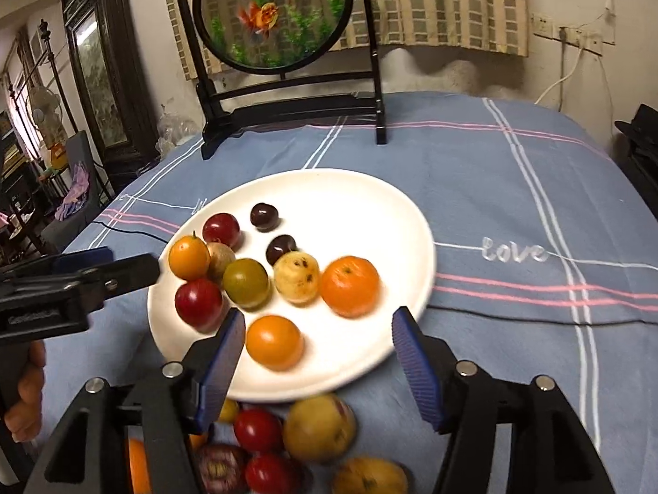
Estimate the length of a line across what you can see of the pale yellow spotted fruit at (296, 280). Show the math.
True span ≈ 4.1 cm
Opposite edges: (296, 250), (296, 305)
Apparent span = 305 - 250 = 55 px
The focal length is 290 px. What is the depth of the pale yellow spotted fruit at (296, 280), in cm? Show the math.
Distance = focal length × true span / apparent span = 290 × 4.1 / 55 = 21.6 cm
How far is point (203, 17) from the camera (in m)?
0.393
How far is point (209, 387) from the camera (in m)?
0.071
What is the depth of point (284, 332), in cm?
17.6
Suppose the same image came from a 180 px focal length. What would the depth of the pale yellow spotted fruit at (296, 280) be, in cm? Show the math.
Distance = focal length × true span / apparent span = 180 × 4.1 / 55 = 13.4 cm
